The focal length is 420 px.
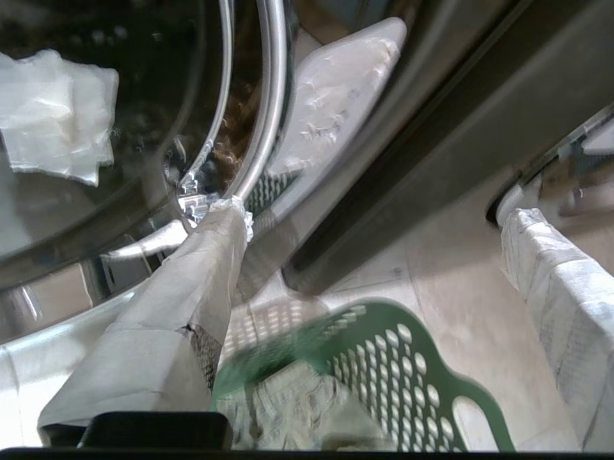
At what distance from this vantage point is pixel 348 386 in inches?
23.25

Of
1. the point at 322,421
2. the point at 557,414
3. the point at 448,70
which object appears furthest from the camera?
the point at 557,414

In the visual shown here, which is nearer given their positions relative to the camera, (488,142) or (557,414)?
(488,142)

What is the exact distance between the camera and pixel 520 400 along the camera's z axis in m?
0.858

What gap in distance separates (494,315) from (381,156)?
745mm

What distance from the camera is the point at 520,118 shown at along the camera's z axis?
0.914ft

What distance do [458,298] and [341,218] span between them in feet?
1.951

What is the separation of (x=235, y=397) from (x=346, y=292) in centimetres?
29.5

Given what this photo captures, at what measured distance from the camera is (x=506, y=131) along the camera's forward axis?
29.4cm

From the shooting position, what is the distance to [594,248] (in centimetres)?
112.3

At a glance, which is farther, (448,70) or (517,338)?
(517,338)

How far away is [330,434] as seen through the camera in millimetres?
609

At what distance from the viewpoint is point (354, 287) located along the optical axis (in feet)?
2.539

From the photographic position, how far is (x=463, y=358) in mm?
860

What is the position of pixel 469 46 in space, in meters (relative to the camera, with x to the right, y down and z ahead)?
(0.095, -0.108, 0.235)

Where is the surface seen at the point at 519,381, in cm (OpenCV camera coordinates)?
(47.4, 33.8, 87.9)

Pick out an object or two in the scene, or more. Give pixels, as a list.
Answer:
- basket (391,365)

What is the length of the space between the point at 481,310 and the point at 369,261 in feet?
1.580
